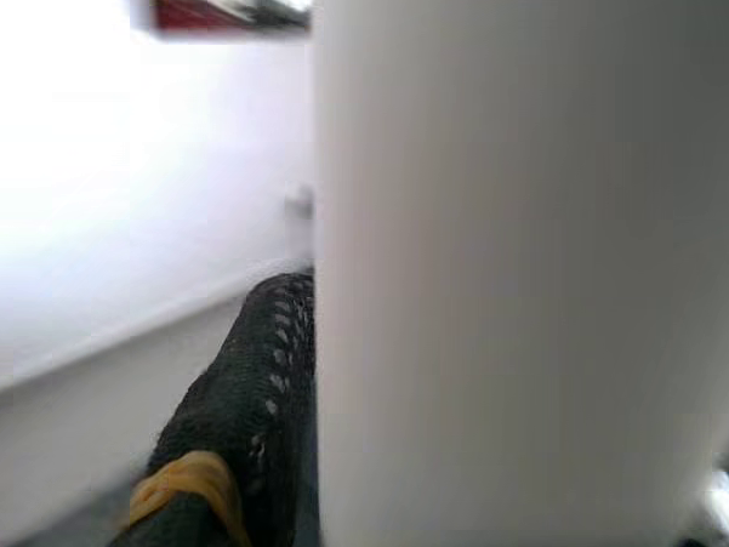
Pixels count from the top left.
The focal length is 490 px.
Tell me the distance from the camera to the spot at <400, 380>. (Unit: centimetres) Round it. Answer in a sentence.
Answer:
I'd estimate 7 centimeters.
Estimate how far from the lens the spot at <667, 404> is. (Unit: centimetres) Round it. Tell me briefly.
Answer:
Estimated at 5 centimeters.
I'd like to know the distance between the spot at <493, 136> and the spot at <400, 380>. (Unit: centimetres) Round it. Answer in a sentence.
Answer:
The distance is about 4 centimeters.
